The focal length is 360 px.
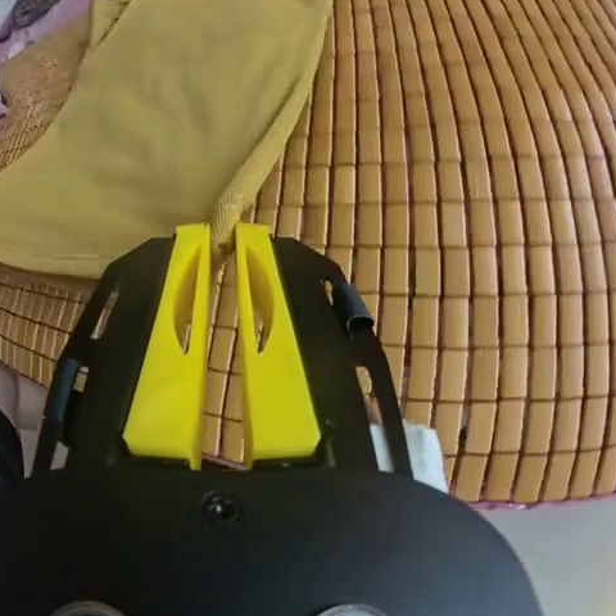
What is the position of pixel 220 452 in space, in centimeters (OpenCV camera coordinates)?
(-6.7, 12.1, 28.6)

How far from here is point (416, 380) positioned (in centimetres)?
25.7

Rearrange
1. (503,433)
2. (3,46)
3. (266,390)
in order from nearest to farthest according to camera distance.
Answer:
(266,390) → (503,433) → (3,46)

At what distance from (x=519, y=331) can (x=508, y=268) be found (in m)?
0.045

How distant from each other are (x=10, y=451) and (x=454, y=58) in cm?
70.7

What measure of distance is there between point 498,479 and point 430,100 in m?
0.307

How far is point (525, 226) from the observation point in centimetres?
25.3

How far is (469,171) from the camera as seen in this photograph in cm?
26.9

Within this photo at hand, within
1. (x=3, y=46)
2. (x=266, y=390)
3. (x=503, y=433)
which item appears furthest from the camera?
(x=3, y=46)

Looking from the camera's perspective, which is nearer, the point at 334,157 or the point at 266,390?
the point at 266,390

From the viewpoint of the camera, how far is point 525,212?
25.4 centimetres

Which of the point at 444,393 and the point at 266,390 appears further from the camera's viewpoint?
the point at 444,393

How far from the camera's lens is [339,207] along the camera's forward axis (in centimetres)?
29.3

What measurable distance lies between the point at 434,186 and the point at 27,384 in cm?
63.2

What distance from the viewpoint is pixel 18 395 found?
461mm

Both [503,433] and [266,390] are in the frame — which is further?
[503,433]

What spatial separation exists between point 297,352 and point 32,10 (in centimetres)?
137.0

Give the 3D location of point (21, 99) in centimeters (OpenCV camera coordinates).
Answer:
(-60.2, -42.4, 50.9)

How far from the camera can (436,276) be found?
0.869ft

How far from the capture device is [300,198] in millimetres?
301

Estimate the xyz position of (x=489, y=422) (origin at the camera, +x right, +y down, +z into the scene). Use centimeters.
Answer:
(12.8, 8.3, 24.0)

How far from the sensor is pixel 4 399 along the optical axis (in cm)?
41.6
